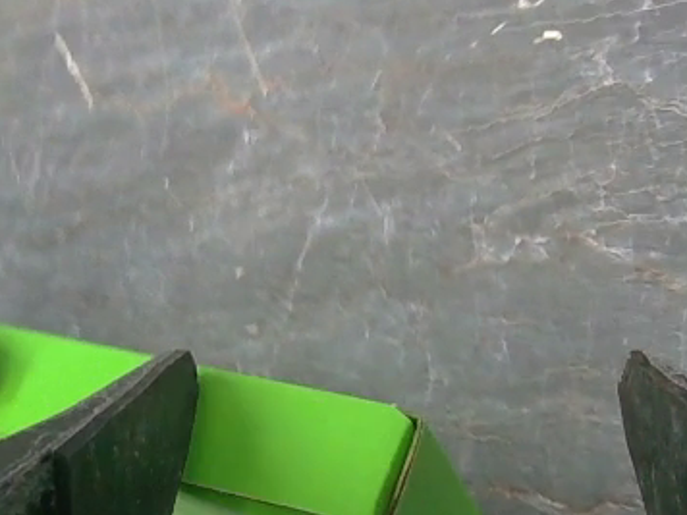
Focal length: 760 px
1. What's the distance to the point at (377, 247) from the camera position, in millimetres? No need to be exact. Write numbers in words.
Two hundred sixty-five millimetres.
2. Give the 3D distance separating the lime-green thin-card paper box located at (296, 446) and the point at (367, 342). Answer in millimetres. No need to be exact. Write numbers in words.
One hundred eight millimetres.
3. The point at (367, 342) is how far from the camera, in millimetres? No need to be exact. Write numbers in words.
Two hundred forty-four millimetres.
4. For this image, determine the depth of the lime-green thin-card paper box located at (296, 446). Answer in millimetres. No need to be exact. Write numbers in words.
One hundred thirty-eight millimetres.
